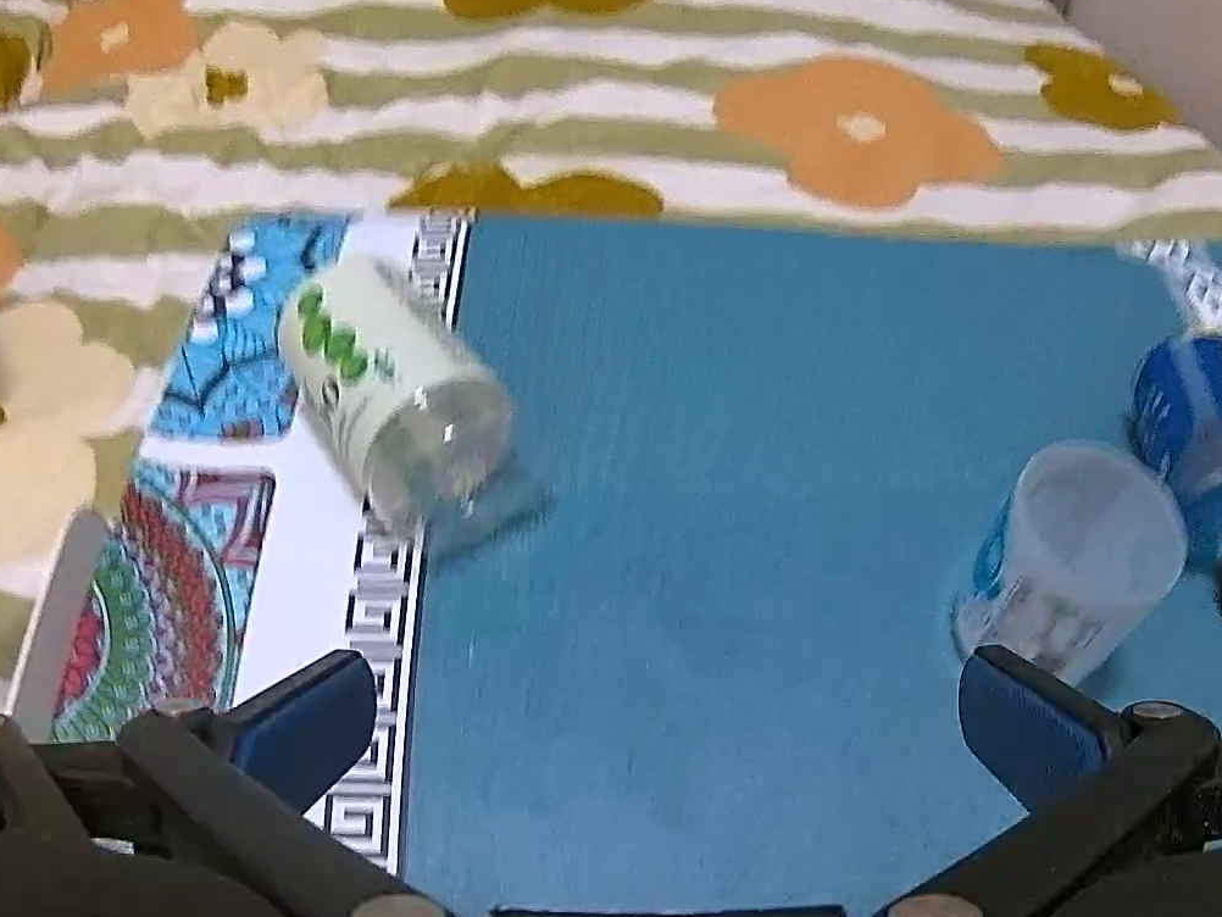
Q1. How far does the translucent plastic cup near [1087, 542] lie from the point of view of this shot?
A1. approximately 0.280 m

